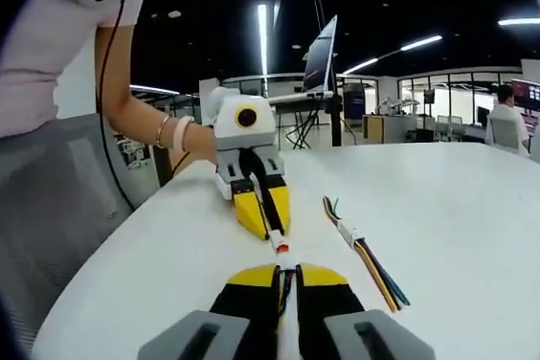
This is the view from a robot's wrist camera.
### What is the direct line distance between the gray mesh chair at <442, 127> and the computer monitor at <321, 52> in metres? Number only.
5.157

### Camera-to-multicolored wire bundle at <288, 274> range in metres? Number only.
0.122

